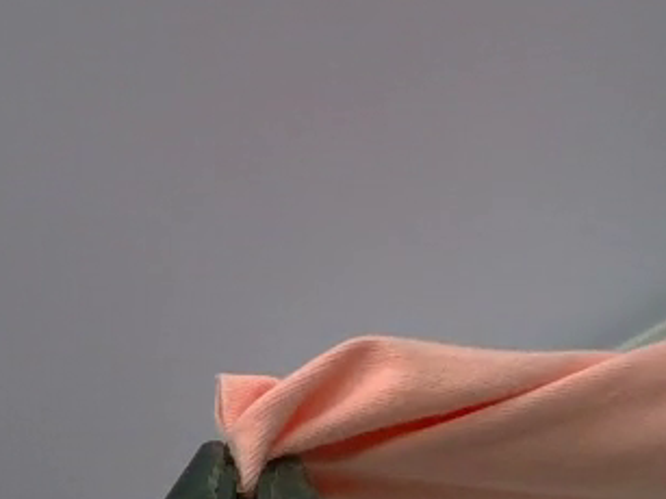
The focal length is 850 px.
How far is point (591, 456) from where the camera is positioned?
0.142 metres

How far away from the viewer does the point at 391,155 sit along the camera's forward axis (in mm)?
772

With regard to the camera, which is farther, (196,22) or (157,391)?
(157,391)

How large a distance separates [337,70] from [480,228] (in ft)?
0.722

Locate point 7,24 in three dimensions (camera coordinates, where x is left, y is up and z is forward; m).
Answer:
(0.232, 0.159, 0.617)

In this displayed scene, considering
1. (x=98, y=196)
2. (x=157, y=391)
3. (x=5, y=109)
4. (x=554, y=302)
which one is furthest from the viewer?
(x=554, y=302)

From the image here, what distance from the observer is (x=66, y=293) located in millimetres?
703

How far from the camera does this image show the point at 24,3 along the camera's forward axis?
61.7cm

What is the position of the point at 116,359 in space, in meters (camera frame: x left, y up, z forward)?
(0.193, -0.098, 0.742)

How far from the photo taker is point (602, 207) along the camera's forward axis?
884 millimetres

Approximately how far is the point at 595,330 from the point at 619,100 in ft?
0.832

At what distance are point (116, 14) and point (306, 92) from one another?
164mm

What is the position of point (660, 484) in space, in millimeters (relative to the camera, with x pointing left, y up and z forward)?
(-57, -41, 145)

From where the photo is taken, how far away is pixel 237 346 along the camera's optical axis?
78.4cm

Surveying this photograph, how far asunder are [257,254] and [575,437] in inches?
24.64

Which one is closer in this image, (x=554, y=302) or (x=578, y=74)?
(x=578, y=74)

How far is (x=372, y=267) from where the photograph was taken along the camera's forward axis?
31.81 inches

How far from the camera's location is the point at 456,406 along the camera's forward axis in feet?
0.457

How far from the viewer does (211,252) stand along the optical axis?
2.426 ft

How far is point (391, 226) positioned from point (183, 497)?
695 millimetres

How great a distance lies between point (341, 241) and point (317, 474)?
2.124ft

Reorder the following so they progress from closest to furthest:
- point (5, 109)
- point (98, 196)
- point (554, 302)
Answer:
point (5, 109), point (98, 196), point (554, 302)
